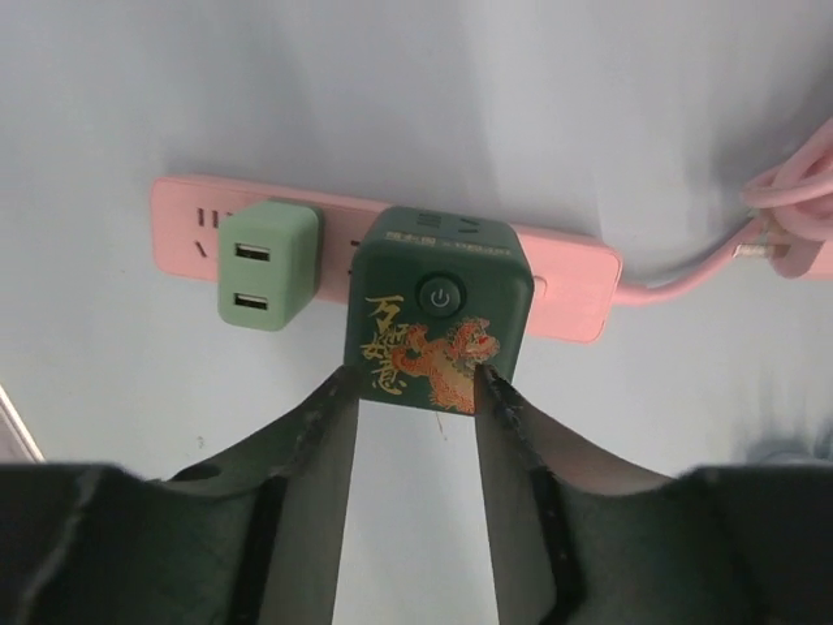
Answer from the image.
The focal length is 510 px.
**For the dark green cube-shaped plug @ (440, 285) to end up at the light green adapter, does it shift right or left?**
Left.

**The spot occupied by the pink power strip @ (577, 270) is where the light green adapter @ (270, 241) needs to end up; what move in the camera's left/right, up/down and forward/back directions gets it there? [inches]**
4.8 inches to the right, 0.3 inches down, 1.4 inches forward.

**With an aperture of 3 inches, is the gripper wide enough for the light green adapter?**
Yes.

